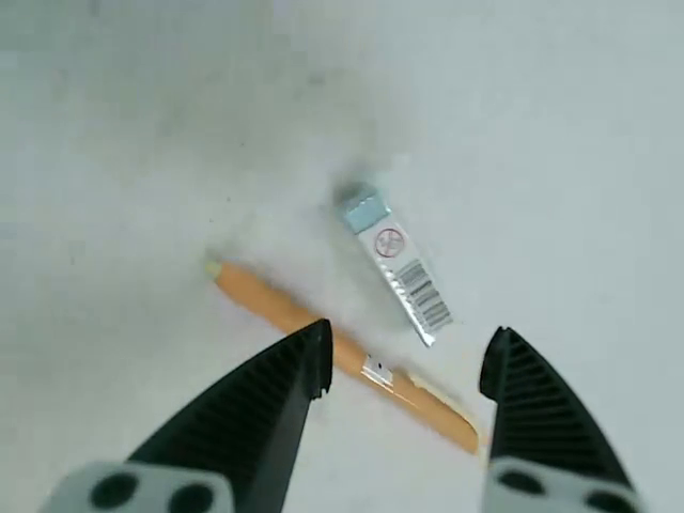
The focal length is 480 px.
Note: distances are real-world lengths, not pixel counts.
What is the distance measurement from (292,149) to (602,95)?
13.5 centimetres

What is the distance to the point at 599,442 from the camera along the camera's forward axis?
8.7cm

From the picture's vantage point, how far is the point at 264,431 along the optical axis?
90 mm

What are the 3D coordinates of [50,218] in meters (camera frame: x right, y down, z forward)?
(-0.109, -0.012, 0.187)

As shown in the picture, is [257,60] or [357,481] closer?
[257,60]

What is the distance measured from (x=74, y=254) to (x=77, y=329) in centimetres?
3.3

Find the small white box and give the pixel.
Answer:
(392,264)

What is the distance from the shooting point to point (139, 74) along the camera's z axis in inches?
6.92

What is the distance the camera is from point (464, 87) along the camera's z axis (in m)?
0.20

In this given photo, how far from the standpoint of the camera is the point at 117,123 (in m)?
0.18

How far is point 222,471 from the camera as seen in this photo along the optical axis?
0.259ft

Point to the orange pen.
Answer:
(342,354)

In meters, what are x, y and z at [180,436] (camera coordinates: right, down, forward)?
(-0.027, 0.033, 0.086)

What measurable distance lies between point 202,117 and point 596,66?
6.41 inches

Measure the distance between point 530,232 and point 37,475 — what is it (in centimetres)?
25.2

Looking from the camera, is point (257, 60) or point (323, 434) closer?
point (257, 60)

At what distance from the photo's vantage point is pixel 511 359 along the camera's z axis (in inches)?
4.54

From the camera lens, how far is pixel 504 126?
0.676ft
